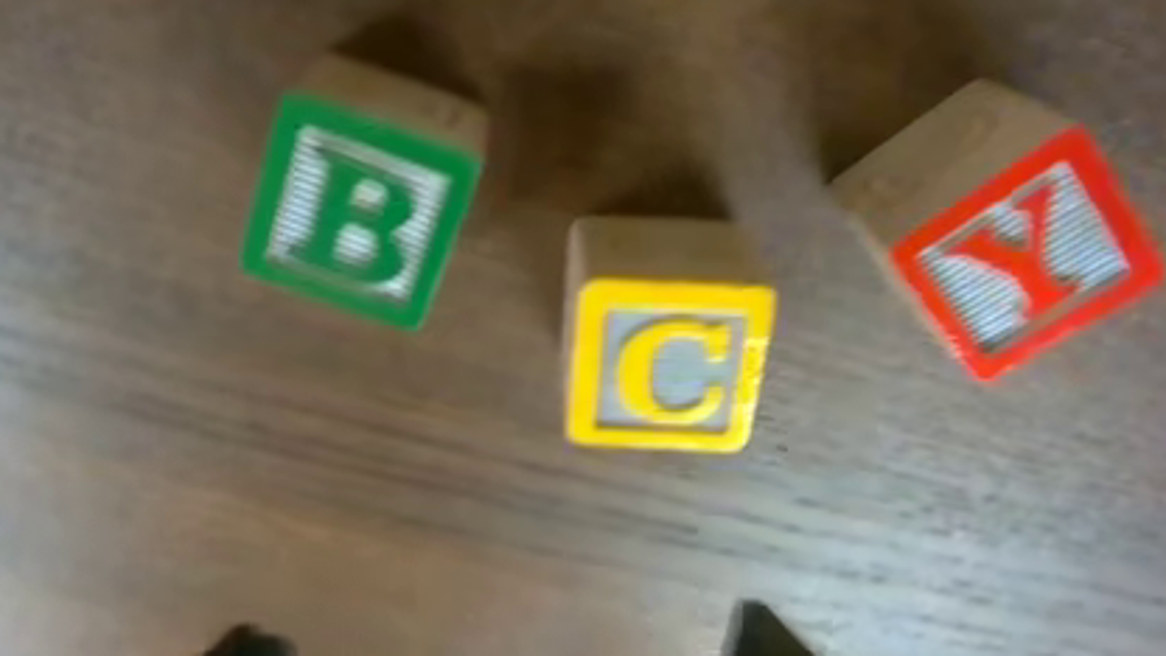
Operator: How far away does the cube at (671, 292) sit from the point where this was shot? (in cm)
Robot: 13.9
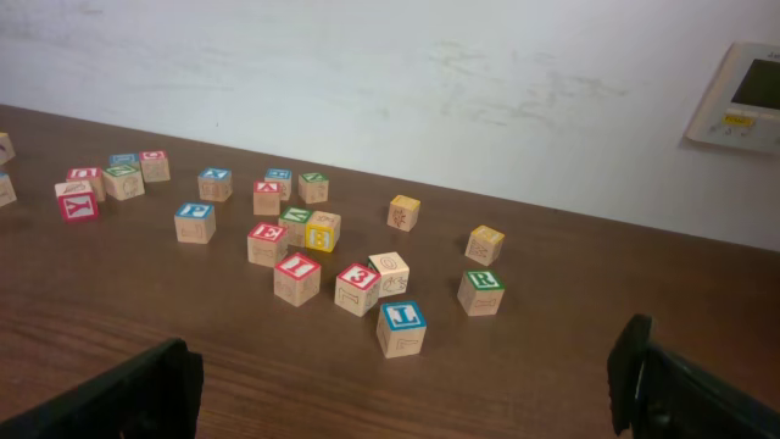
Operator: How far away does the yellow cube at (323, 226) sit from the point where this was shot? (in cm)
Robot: 42.0
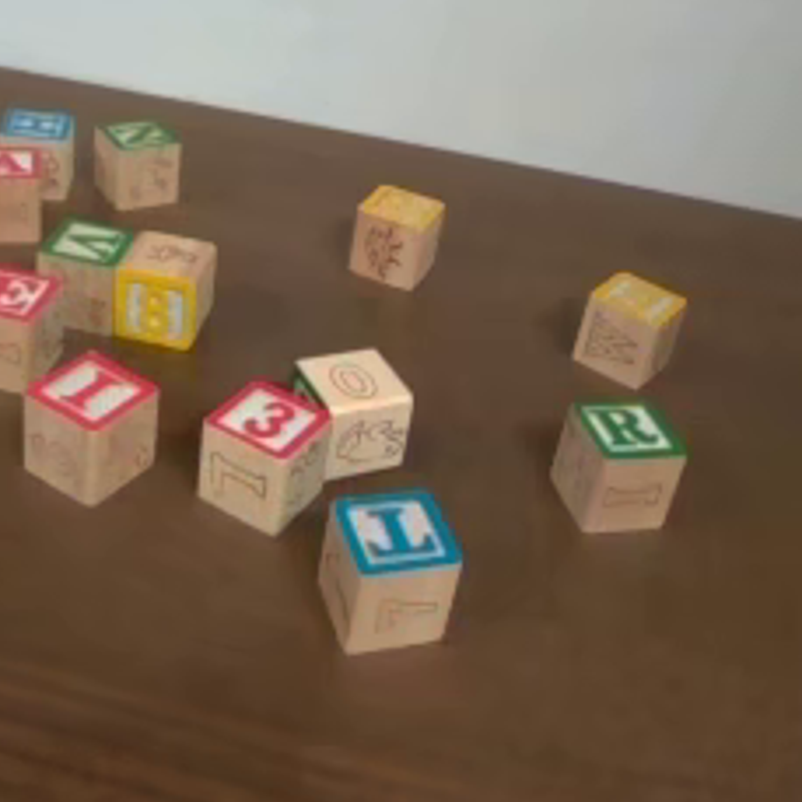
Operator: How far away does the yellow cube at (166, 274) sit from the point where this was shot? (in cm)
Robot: 42.0
